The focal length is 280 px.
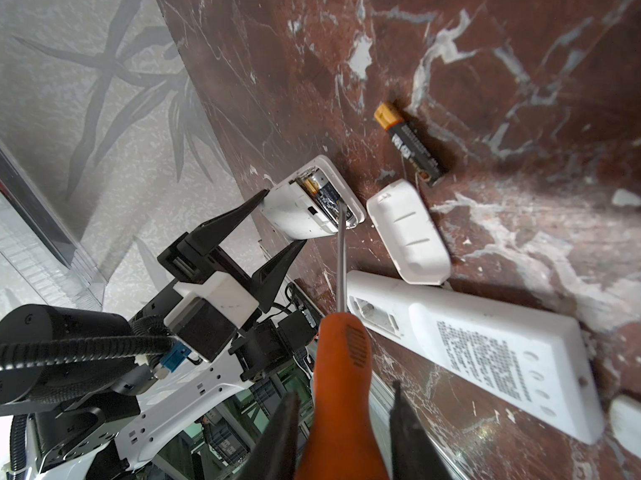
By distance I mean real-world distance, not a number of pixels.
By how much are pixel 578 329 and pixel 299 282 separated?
48.9 centimetres

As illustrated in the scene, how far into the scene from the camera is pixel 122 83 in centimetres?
58.2

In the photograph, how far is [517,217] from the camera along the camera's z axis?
10.3 centimetres

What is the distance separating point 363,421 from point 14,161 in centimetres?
74.6

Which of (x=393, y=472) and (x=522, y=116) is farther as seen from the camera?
(x=522, y=116)

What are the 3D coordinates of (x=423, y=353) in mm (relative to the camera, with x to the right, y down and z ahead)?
(67, 70, 179)

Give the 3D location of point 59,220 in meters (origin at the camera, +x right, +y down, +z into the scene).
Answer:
(-0.510, -0.037, 0.601)

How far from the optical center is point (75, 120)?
0.570 m

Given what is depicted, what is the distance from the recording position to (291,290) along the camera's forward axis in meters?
0.615

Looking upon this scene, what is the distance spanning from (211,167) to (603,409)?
73.3 cm

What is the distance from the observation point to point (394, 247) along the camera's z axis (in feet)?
0.575

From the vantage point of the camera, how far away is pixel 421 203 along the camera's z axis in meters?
0.144

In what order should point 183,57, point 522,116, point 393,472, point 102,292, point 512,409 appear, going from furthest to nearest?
1. point 102,292
2. point 183,57
3. point 512,409
4. point 522,116
5. point 393,472

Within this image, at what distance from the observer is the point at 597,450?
11.6cm

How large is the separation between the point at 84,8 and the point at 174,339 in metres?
0.637

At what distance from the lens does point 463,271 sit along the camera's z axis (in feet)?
0.467

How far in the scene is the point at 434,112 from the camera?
4.55 inches

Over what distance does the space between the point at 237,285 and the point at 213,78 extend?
0.343 metres

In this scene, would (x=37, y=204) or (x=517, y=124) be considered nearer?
(x=517, y=124)

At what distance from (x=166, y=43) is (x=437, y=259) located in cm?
68.4

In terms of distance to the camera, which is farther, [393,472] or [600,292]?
[600,292]

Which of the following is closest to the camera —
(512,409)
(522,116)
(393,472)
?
(393,472)

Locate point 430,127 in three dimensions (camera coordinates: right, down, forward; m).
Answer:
(0.048, -0.046, 0.121)
